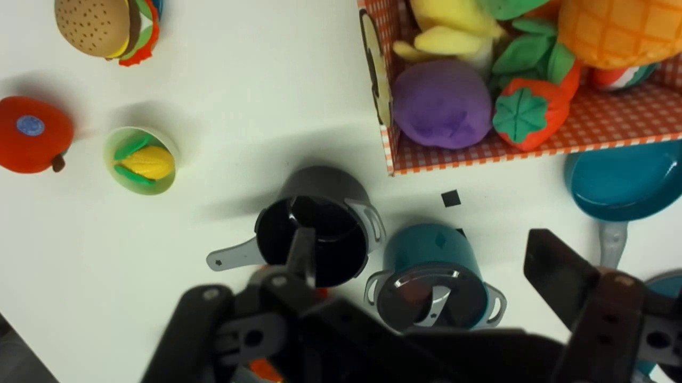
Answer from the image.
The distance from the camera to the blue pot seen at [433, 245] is 42.0 centimetres.
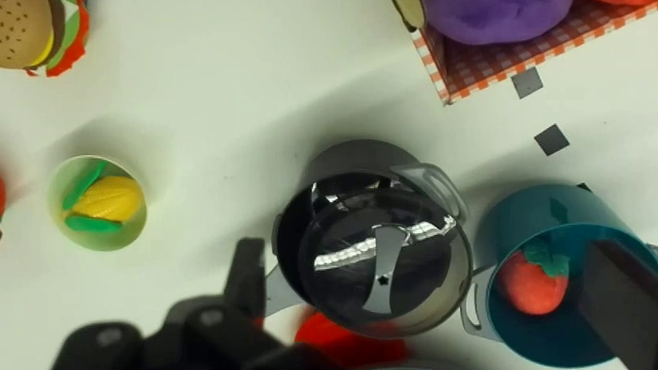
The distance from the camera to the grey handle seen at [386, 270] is 37.6 centimetres.
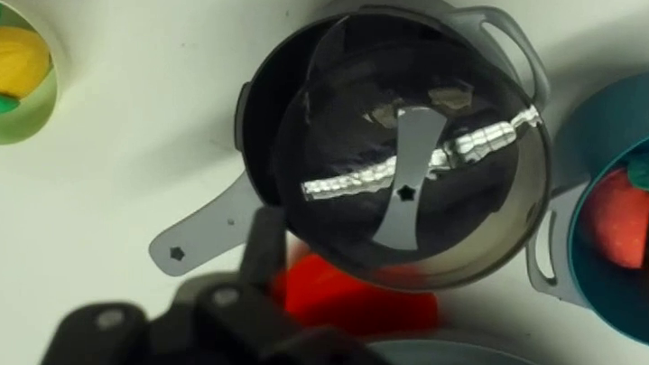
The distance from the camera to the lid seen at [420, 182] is 26.4 centimetres.
